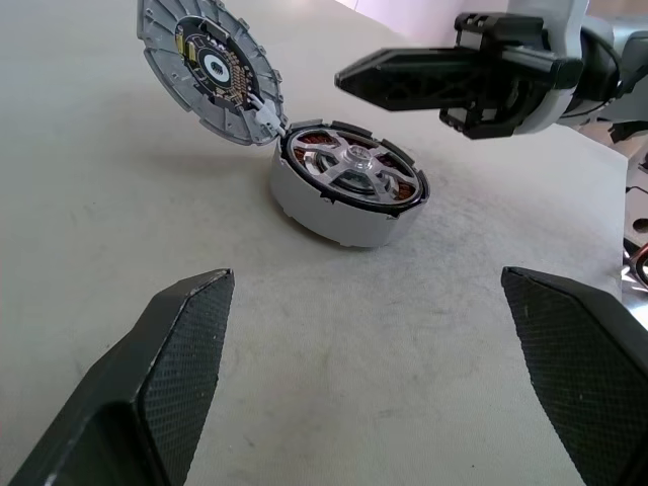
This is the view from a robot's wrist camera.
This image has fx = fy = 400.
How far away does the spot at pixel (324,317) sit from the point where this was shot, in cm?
The camera is 17.0 cm from the spot at pixel (324,317).
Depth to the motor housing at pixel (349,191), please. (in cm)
Somewhere near 20.0 cm.
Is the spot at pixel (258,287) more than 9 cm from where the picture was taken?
Yes
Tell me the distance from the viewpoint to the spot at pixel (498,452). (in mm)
That's 148 mm.
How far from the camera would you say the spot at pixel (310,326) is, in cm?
16.4 cm or so.
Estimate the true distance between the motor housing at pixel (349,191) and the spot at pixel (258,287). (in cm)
6.7 cm
